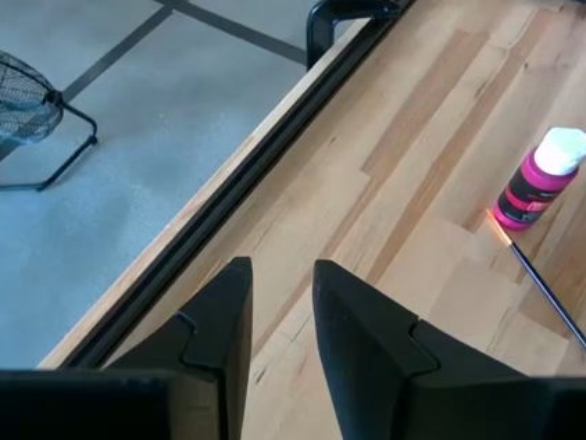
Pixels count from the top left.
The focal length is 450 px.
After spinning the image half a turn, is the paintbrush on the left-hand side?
Yes

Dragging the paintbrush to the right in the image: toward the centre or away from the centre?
Away from the centre

